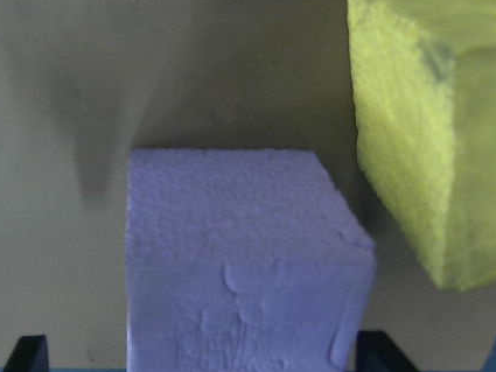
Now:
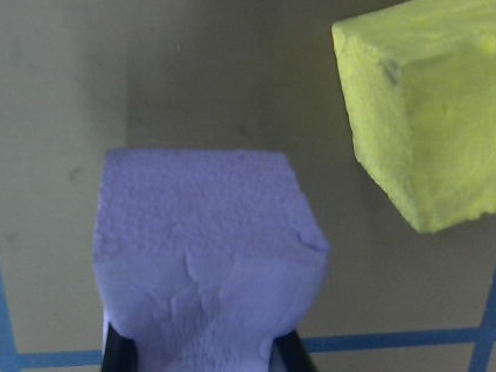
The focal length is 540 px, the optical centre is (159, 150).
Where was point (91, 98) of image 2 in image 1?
[10, 58]
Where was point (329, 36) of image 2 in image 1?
[343, 0]
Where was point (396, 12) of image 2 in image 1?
out of view
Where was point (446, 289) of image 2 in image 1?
[445, 329]
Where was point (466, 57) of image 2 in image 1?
out of view
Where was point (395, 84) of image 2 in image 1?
[440, 80]
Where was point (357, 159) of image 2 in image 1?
[361, 171]
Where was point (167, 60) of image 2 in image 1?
[117, 13]
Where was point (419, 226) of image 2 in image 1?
[442, 282]
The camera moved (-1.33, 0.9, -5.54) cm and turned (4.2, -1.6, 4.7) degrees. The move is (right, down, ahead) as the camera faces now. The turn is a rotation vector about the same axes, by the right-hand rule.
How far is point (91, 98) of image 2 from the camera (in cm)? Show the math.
Match in image 1: (10, 58)
Lens distortion: small
With the camera's turn undone = (10, 58) rotated by (-4.2, 1.6, -4.7) degrees = (22, 110)
Shift in x = 22 - 91 = -69 px
Pixels from centre = 22 - 159 = -137 px
Depth = (focal length · move right - pixels from centre · move ahead) / shift = (540 · (-1.33) - (-137) · (-5.54)) / (-69) = (-718.2 - 758.98) / (-69) = -1477.18 / (-69) = 21.4 cm
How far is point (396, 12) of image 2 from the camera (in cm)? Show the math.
Match in image 1: out of view, so can't triangulate
Depth ≈ 19.4 cm
